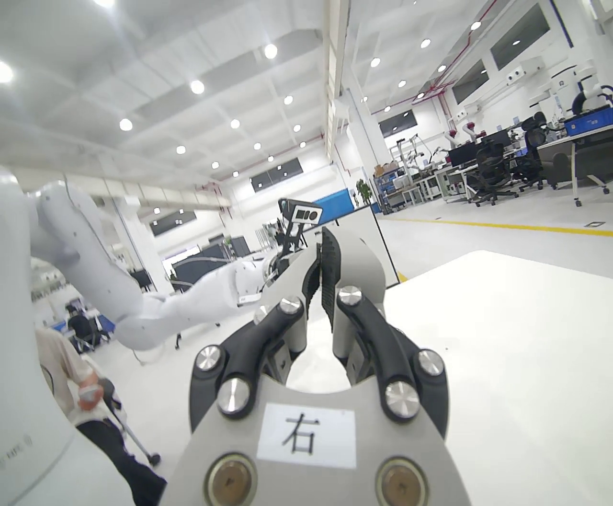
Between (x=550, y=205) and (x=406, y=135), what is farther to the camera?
(x=406, y=135)

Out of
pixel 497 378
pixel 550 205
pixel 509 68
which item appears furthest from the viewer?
pixel 509 68

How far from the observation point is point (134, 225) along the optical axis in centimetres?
500.3

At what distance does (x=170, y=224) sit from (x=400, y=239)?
5837mm

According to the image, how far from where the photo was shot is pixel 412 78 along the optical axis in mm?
5606

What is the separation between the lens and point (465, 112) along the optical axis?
595.7cm

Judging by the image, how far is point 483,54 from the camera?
5.080 m

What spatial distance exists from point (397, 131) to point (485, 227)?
4653mm

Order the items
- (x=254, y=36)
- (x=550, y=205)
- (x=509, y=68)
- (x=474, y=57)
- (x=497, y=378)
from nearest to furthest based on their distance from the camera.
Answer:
(x=497, y=378), (x=550, y=205), (x=254, y=36), (x=509, y=68), (x=474, y=57)

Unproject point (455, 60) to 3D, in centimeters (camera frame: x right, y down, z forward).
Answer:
(368.9, -468.4, 546.2)

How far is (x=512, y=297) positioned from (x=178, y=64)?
4.313 m

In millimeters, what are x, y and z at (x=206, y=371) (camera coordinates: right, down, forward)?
(-32, 39, 69)

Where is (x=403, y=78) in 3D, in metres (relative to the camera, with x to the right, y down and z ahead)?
(2.323, -4.116, 5.493)

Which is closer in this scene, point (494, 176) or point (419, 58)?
point (494, 176)

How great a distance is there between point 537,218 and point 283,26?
4.175 metres

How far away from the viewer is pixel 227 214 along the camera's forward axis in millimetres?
6368

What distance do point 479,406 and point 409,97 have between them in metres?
8.050

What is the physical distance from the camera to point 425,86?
6.257 m

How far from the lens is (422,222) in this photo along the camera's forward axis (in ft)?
14.865

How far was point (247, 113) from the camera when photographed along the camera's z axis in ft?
15.358

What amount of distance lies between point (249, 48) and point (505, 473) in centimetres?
450.7

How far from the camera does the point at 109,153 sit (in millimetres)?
3929
